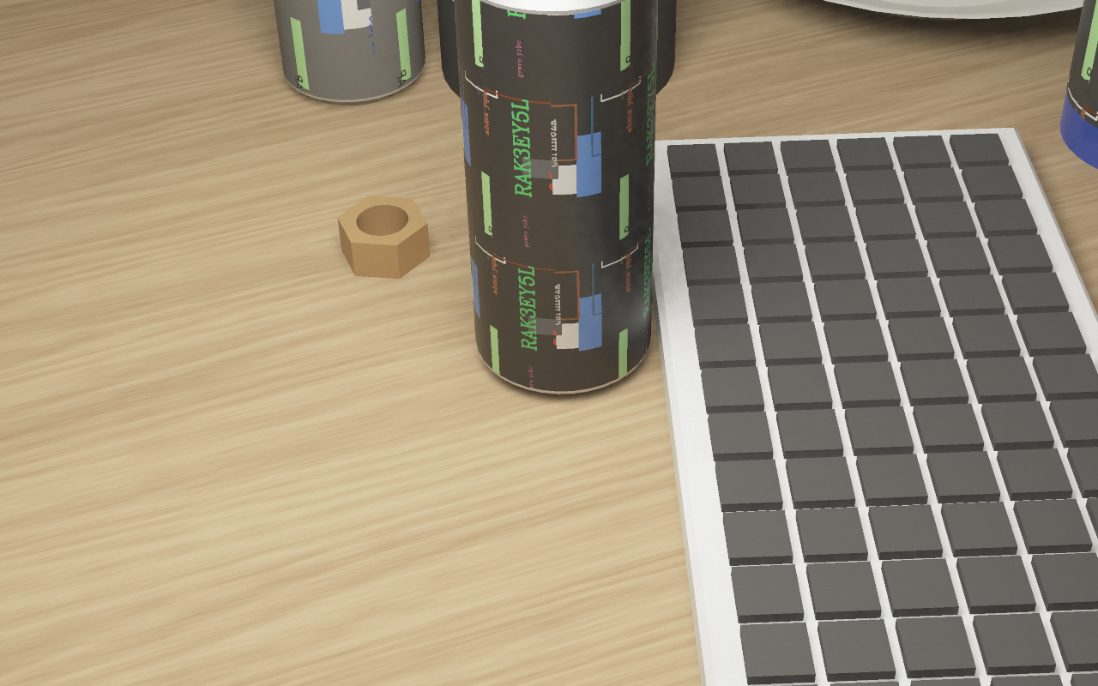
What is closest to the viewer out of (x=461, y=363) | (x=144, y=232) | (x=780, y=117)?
(x=461, y=363)

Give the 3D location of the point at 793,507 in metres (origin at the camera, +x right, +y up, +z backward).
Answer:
(0.064, -0.043, -0.458)

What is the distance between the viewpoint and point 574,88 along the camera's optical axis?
1.450 ft

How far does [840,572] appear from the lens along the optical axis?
0.436 meters

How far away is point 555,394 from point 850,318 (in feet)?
0.295

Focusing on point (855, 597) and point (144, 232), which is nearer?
point (855, 597)

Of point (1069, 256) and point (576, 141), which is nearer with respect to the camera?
point (576, 141)

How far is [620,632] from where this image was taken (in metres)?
0.445

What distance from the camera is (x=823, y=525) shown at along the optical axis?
44.8cm

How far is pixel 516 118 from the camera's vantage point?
17.71 inches

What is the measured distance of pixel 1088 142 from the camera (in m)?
0.595

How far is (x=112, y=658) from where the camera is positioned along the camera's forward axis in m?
0.442

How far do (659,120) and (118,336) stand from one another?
208 millimetres

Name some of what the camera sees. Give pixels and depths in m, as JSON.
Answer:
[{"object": "nut", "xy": [383, 237], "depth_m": 0.553}]

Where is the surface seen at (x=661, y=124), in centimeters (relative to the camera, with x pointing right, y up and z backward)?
(4.0, 7.8, -62.4)

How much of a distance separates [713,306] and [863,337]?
45mm

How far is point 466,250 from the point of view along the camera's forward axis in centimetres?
56.9

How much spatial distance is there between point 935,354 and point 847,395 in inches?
1.29
